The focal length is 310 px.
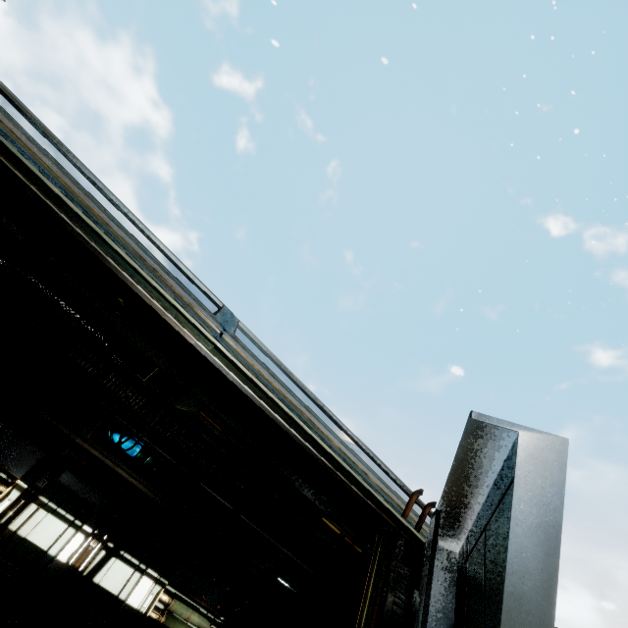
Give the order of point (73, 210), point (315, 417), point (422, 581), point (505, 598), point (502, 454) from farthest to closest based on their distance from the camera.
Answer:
1. point (315, 417)
2. point (422, 581)
3. point (73, 210)
4. point (502, 454)
5. point (505, 598)

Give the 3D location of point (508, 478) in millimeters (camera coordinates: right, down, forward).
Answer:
(681, 575, 1098)

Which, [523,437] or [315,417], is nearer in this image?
[523,437]

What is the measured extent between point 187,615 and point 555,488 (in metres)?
9.97

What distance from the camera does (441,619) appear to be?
1.61 meters

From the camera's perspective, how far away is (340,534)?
6.98 meters

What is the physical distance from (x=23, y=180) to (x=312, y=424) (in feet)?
11.2

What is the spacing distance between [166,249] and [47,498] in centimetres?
756

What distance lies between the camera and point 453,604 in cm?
165

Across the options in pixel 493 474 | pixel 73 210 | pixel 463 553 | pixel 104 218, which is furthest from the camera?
pixel 104 218

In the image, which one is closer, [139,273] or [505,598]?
[505,598]

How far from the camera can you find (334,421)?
3.24 m

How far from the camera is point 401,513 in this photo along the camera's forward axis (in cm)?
226

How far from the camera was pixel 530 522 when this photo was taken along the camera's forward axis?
3.26 feet

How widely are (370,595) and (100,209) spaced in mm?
2754

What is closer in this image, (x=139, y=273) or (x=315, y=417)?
(x=139, y=273)

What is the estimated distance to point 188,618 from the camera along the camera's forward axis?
24.5ft

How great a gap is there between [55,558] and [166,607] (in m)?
2.76

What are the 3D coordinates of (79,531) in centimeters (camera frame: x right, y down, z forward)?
(-509, 473, 683)

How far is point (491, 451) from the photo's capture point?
119 centimetres

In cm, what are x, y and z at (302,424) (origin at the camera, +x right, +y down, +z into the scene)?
(-6, 60, 171)

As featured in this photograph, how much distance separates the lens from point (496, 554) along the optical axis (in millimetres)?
1097

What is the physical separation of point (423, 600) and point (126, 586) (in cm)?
878
